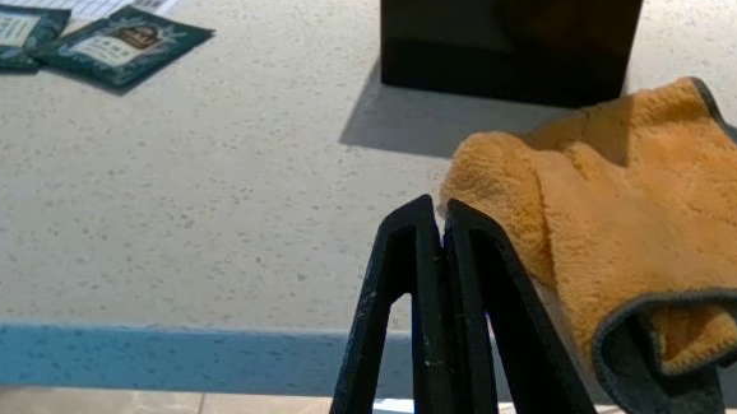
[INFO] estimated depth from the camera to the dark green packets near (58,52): 49.8 centimeters
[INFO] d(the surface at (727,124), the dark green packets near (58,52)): 37.9 centimeters
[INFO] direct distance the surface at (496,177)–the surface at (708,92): 15.2 centimeters
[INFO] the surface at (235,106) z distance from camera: 46.6 centimeters
